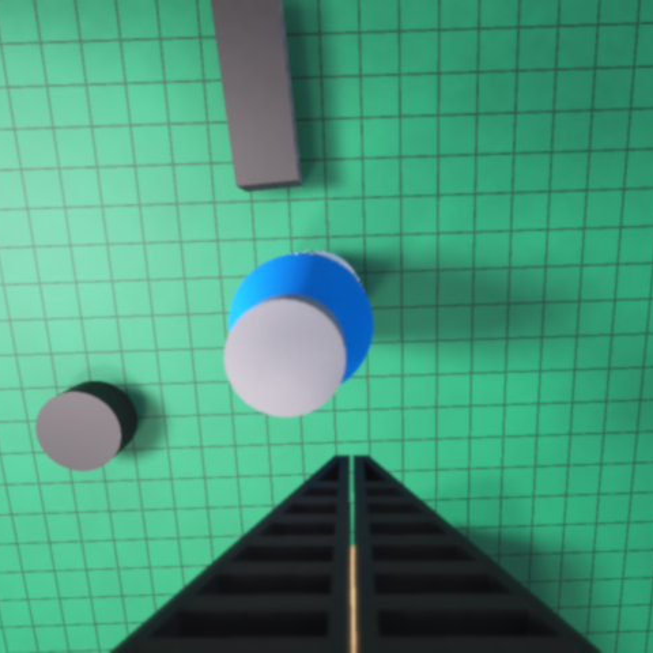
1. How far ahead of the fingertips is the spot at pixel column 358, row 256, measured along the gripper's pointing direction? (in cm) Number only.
14
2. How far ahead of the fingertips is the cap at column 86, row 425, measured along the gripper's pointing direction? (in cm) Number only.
12
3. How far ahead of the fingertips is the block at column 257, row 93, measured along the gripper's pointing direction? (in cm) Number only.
11
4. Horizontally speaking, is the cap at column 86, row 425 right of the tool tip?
Nope.
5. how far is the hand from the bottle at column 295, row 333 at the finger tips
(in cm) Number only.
5
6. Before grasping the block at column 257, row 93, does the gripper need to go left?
Yep.
